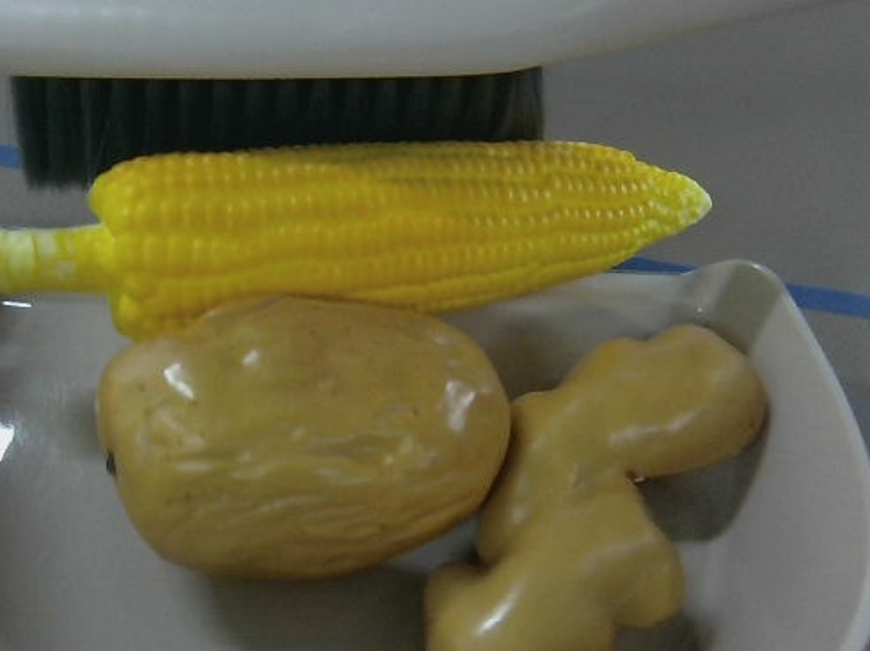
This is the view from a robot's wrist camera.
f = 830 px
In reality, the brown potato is 58 mm wide.
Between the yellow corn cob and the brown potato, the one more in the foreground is the brown potato.
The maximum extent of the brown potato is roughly 88 mm.
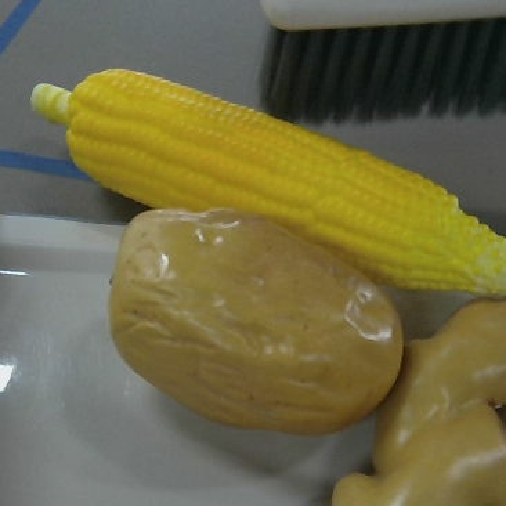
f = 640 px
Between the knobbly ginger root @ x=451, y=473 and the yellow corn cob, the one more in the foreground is the knobbly ginger root.
